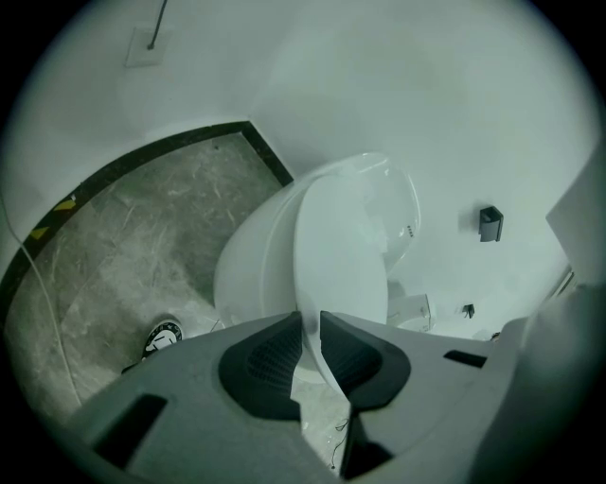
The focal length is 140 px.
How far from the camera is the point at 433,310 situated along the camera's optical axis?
29.86 inches

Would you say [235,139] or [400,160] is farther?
[235,139]

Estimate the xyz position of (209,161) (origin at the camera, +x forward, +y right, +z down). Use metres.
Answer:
(0.507, -0.432, -0.359)

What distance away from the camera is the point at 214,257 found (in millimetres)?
464

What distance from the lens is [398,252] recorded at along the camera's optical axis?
18.27 inches

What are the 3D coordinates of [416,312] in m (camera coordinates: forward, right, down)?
(0.759, 0.715, 0.466)

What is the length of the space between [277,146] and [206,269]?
26.98 inches

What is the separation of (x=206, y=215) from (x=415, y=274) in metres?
1.314

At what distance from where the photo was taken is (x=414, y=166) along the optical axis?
520 millimetres

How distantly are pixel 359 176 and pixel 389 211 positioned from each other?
16.1cm

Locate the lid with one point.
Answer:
(341,255)

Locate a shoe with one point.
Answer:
[163, 337]

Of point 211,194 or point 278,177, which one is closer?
point 211,194

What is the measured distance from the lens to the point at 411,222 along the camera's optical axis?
1.403 ft

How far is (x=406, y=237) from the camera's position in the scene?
449mm

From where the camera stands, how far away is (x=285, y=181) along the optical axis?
0.797 m

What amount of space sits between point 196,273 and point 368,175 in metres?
0.631

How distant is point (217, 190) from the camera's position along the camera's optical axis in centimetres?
51.8

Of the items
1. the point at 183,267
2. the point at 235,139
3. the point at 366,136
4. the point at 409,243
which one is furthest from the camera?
the point at 235,139
